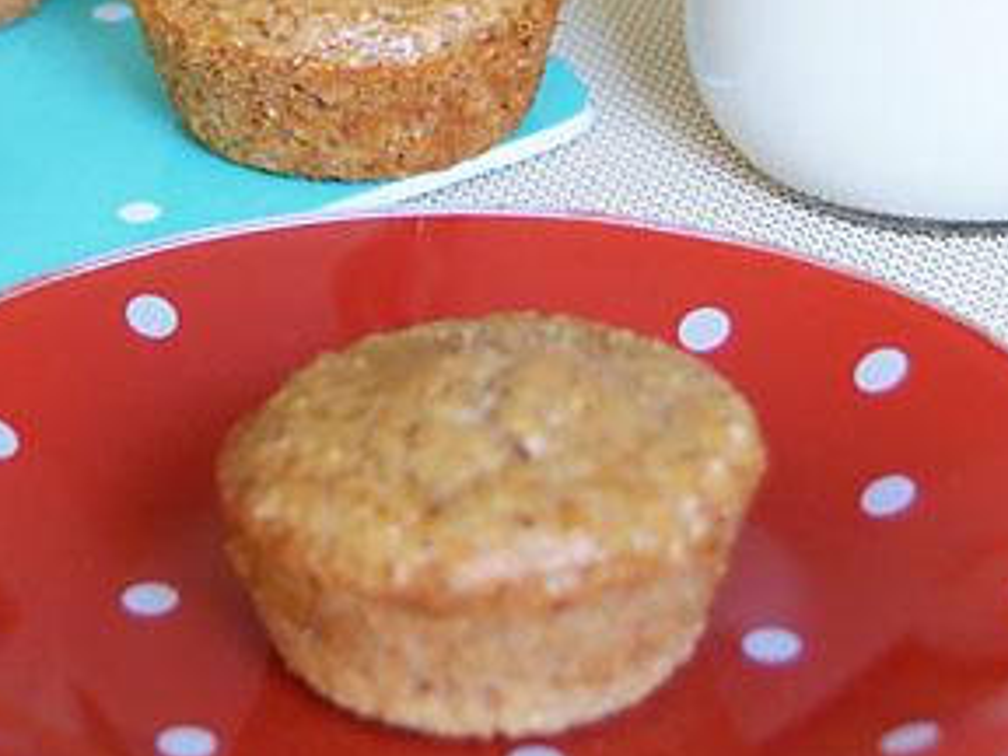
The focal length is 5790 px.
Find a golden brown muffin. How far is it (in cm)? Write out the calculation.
Pixel: (488, 516)
Opposite edges: (229, 551), (754, 481)
Size in the image = √((754 − 229)² + (551 − 481)²) = 530 px
Physical size ≈ 7.1 cm
Depth = focal length × physical size ÷ size in the image = 5790 × 7.1 ÷ 530 = 77.6 cm
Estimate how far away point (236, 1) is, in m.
0.939
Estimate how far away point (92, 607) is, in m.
0.820
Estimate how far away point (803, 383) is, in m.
0.852
